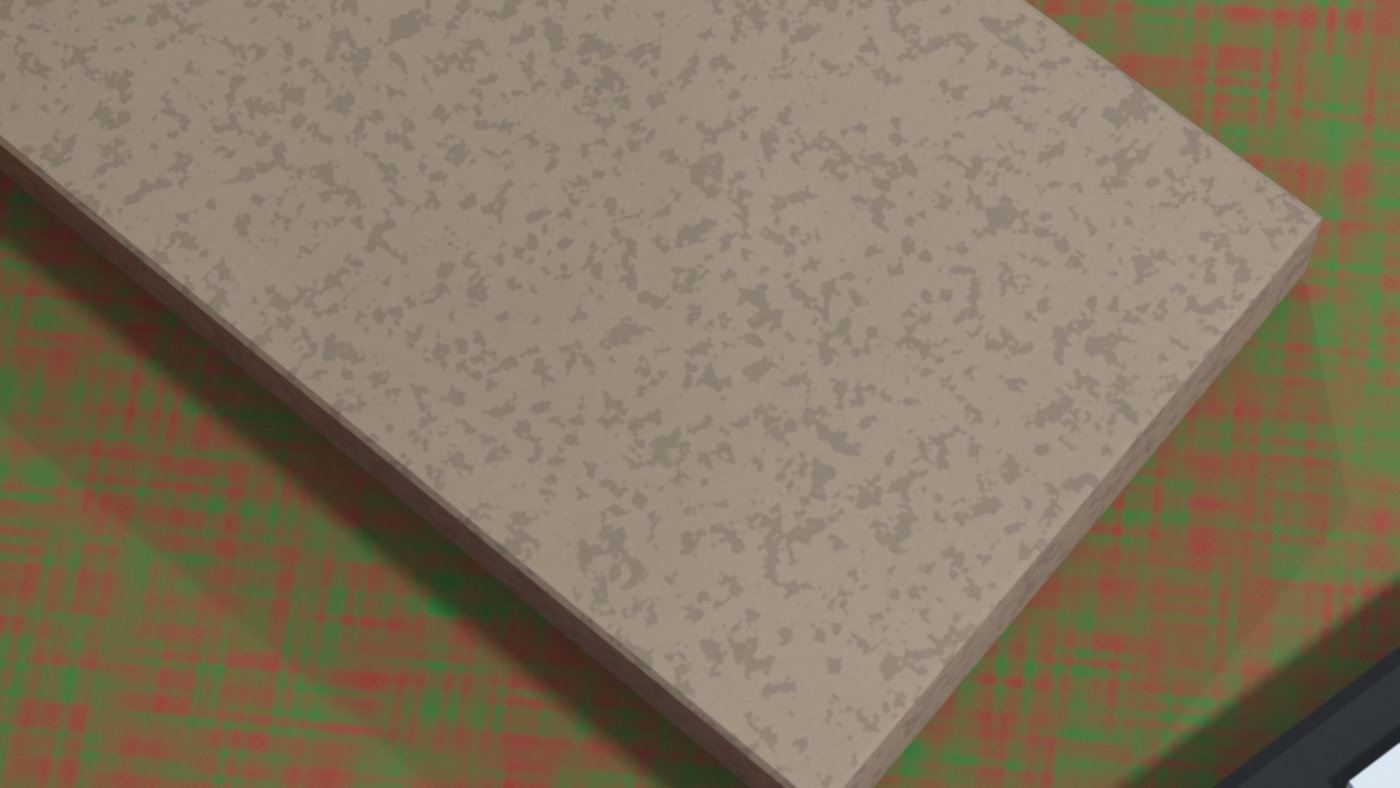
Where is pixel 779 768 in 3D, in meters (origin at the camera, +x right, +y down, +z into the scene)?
(0.009, 0.044, 0.392)

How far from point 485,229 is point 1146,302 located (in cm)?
8.1

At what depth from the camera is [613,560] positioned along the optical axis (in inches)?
15.81

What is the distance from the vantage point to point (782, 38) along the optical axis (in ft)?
1.39

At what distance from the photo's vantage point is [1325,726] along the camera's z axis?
39.7 cm

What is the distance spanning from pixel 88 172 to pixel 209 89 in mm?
18

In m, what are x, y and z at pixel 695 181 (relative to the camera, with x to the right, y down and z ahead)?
(-0.001, -0.026, 0.417)

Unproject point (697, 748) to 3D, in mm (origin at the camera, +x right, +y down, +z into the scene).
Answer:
(0, 44, 415)

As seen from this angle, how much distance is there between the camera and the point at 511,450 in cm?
40.7

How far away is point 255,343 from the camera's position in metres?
0.41

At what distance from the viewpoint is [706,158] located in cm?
41.7

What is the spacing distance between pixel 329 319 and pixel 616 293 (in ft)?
0.12

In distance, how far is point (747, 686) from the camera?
39.6 cm

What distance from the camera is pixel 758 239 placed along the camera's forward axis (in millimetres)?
414

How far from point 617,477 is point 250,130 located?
2.58 inches

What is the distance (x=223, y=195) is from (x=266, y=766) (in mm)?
71

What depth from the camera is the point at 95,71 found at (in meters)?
0.43
